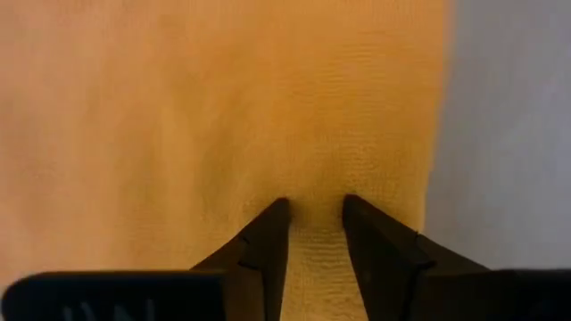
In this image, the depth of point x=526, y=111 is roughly 8.5cm.
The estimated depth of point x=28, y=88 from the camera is 11.1cm.
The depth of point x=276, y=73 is 9.8cm.
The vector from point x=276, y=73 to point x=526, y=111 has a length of 7.8cm.
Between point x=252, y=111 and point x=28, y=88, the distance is 9.0cm.
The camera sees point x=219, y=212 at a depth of 10.6cm.
